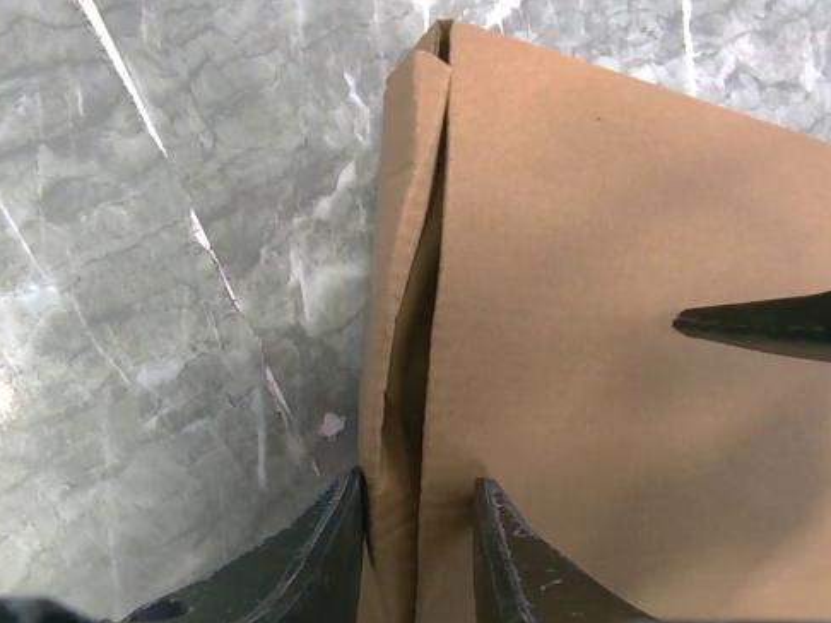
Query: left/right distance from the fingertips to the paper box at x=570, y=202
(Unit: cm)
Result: right 3.5
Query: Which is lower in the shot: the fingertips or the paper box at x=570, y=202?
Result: the fingertips
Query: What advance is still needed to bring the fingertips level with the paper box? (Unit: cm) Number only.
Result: 6.0
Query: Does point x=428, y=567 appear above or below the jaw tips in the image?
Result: below
